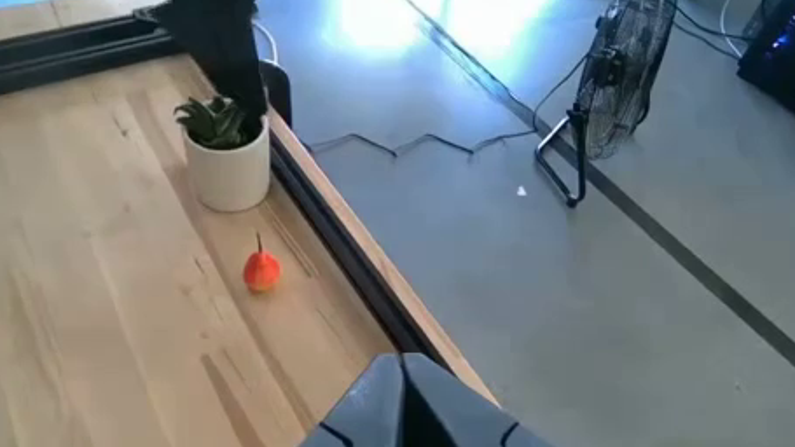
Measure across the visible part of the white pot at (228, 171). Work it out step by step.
Real size ~ 7.0 cm
Edges: (190, 175), (267, 161)
Apparent size = sqrt((267 - 190)**2 + (175 - 161)**2) = 78 px
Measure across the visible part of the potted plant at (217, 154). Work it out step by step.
Real size ~ 7.1 cm
Edges: (186, 156), (268, 151)
Apparent size = sqrt((268 - 186)**2 + (156 - 151)**2) = 82 px
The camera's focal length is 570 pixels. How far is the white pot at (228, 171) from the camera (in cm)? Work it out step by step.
Distance from the camera = focal length * real size / apparent size = 570 * 7.0 / 78 = 51.2 cm
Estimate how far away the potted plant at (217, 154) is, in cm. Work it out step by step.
Distance from the camera = focal length * real size / apparent size = 570 * 7.1 / 82 = 49.4 cm
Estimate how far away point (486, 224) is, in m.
1.76
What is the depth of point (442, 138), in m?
2.00
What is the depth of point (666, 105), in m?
2.24
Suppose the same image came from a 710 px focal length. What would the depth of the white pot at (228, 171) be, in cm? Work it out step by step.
Distance from the camera = focal length * real size / apparent size = 710 * 7.0 / 78 = 63.7 cm
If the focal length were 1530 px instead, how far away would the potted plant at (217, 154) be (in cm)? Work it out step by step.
Distance from the camera = focal length * real size / apparent size = 1530 * 7.1 / 82 = 132.5 cm
